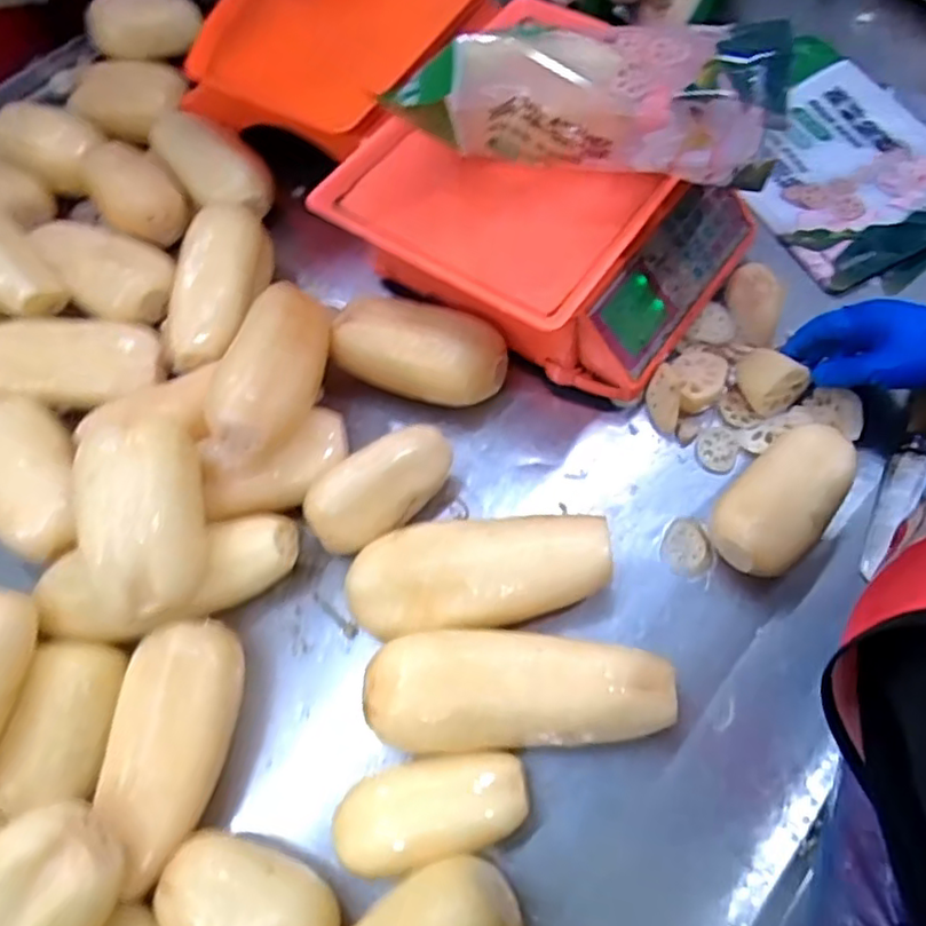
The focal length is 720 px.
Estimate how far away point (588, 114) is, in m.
0.46
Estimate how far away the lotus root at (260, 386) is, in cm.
53.8
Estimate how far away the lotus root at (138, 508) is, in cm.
48.9
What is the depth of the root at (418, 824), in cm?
45.2
